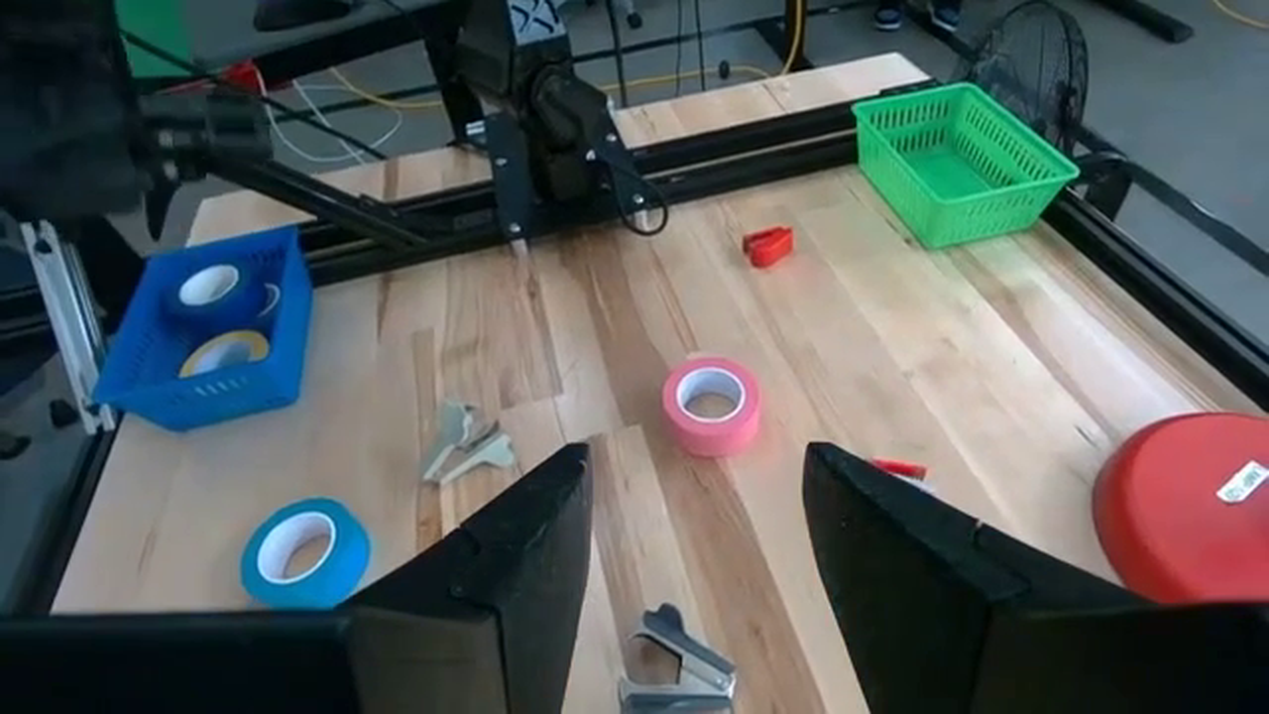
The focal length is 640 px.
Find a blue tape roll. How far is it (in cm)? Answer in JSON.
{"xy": [302, 550], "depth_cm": 38.4}
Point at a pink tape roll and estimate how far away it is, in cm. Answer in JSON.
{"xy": [710, 405], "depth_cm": 42.8}
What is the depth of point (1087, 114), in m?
2.141
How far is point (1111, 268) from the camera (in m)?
0.471
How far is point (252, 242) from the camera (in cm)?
51.2
